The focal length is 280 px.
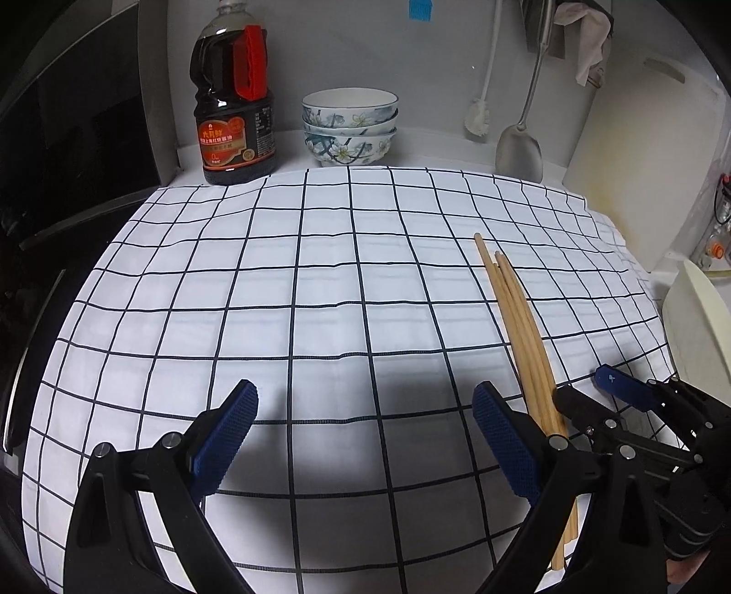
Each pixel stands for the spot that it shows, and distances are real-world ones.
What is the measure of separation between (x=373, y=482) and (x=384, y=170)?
0.954 feet

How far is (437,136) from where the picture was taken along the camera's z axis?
0.37m

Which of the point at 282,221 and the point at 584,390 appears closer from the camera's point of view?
the point at 584,390

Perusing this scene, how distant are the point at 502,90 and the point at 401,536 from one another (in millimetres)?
532

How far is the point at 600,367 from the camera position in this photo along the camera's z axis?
148mm

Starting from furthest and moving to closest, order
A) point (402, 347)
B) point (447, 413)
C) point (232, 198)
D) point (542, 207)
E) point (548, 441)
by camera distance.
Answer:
point (542, 207) > point (232, 198) > point (402, 347) > point (447, 413) > point (548, 441)

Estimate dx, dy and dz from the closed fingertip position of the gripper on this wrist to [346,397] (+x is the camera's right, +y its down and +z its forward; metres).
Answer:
(-0.010, 0.013, 0.011)

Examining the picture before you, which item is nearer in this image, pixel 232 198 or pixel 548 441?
pixel 548 441

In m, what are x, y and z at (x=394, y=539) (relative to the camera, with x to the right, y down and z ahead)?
(0.013, 0.106, 0.094)

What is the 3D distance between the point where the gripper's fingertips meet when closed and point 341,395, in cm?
2.1

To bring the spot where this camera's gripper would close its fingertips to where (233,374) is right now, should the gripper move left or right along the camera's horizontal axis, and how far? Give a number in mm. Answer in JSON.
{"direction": "left", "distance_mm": 75}

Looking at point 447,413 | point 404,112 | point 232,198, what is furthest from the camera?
point 404,112

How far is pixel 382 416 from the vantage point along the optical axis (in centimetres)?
13.6

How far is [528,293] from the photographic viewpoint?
0.21 metres

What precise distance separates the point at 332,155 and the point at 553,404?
314mm

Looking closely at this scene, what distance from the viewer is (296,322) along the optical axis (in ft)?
0.56

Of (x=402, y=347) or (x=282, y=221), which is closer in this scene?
(x=402, y=347)

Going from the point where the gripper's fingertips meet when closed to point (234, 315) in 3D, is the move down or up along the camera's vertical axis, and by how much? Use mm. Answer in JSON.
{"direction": "up", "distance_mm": 28}

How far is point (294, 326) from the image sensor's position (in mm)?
169

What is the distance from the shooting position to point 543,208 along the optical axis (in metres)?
0.31

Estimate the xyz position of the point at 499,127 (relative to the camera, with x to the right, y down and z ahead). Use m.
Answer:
(0.220, -0.294, 0.356)

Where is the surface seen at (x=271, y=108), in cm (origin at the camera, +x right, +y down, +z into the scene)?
(-11.0, -23.0, 25.4)

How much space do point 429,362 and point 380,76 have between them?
38.0cm

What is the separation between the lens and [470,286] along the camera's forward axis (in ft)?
0.68

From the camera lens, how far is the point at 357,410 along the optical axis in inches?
5.39

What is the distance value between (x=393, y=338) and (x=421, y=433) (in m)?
0.06

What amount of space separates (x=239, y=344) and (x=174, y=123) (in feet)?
1.25
